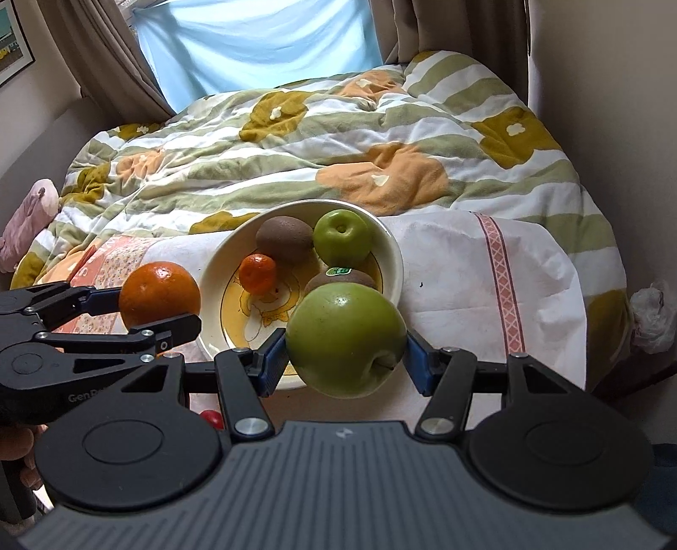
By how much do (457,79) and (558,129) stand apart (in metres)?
0.428

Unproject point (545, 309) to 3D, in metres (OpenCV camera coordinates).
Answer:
(0.174, 0.043, 0.229)

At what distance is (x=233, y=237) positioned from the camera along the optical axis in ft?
1.074

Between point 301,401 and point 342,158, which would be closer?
point 301,401

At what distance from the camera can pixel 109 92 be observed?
44.86 inches

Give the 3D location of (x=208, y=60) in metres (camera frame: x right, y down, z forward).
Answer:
(-0.666, -0.997, 1.243)

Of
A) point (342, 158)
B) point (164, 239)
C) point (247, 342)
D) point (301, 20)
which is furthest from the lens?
point (301, 20)

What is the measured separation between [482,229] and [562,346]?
0.145m

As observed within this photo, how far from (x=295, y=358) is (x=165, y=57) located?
1.791 meters

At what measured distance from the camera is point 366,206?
0.613 m

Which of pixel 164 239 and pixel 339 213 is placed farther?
pixel 164 239

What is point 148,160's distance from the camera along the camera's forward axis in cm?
97.7

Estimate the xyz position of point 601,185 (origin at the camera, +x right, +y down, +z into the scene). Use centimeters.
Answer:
(75.1, -21.6, 66.8)

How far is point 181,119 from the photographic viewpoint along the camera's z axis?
1.203m

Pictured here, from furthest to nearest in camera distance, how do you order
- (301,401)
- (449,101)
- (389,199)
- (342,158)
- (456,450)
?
1. (449,101)
2. (342,158)
3. (389,199)
4. (301,401)
5. (456,450)

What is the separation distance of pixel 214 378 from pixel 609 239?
59.9 cm

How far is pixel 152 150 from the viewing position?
40.58 inches

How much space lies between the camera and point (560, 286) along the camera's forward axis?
0.227 m

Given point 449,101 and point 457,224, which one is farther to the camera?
point 449,101

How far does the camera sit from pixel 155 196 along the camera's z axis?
0.861 metres

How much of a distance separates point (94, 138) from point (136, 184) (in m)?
0.535

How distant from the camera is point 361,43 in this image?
3.843 ft
